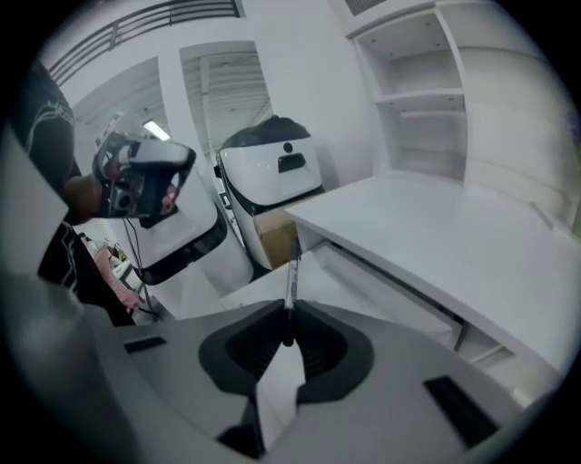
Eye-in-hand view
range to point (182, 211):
0.502 meters
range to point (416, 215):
0.174 meters
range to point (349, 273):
0.300 meters
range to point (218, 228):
0.636 meters
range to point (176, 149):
0.108 meters
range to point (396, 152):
0.413 meters
